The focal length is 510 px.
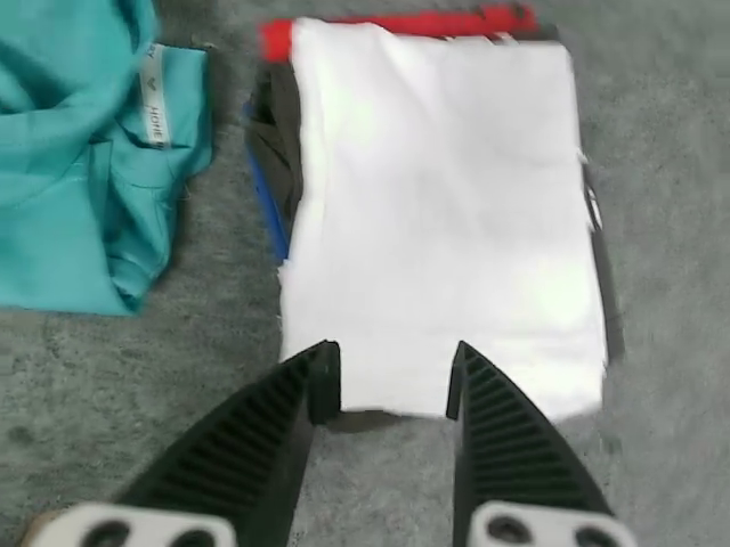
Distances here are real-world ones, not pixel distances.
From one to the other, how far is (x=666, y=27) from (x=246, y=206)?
0.271 metres

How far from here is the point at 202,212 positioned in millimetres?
264

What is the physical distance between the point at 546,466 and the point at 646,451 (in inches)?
11.70

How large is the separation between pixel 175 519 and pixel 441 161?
0.604 ft

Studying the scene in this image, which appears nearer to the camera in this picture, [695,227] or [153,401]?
[153,401]

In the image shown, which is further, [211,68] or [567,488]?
[211,68]

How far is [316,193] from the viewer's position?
20.2 centimetres

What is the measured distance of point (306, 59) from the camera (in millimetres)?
205

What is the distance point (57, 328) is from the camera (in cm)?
25.5

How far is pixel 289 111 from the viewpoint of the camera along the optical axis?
20.7 cm

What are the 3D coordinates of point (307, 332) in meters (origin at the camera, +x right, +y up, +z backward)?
(-0.027, -0.023, -0.202)

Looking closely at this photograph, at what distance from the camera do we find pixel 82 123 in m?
0.215

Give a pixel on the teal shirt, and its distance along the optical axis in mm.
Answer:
[81, 172], 222 mm

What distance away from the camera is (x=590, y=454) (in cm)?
32.7

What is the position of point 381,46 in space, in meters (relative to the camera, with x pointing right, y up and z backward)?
(0.002, 0.097, -0.219)

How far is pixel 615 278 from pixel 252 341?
0.723 ft

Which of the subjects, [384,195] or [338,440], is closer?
[384,195]

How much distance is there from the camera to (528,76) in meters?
0.241

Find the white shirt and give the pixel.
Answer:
(439, 204)
